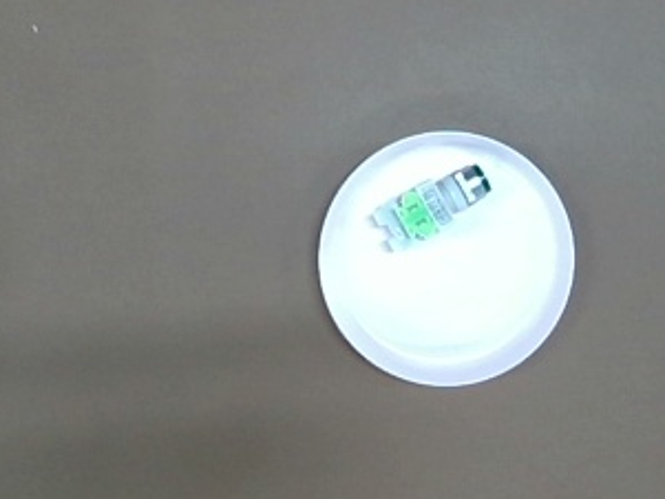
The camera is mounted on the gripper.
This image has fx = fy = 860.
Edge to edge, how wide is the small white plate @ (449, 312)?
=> That'd be about 18.4 centimetres.
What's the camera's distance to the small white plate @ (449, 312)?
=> 63.1 centimetres or so.
